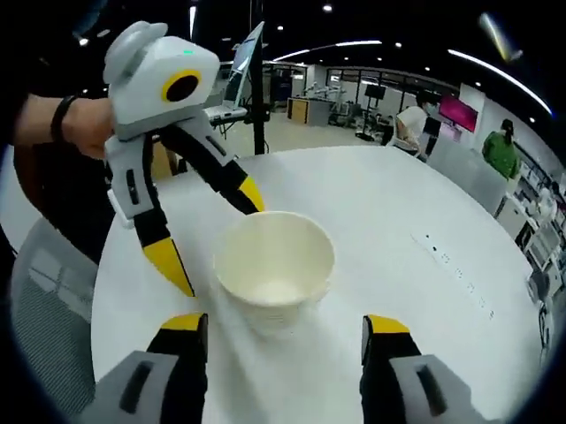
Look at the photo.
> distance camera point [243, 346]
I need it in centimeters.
Looks like 16.6 cm.
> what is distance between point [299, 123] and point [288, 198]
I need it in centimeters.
481.3 cm or so.
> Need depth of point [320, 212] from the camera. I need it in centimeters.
Looks like 34.3 cm.
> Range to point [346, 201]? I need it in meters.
Depth: 0.373 m.
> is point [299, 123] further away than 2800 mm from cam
yep
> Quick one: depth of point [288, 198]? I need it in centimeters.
Looks like 37.5 cm.
